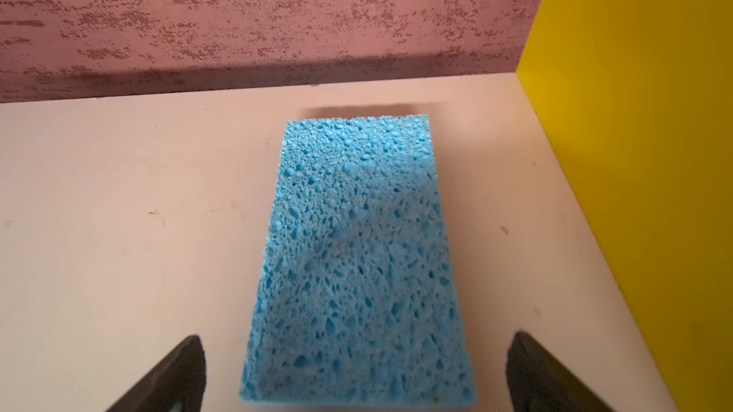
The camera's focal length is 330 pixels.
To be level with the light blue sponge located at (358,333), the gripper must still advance 1.7 cm.
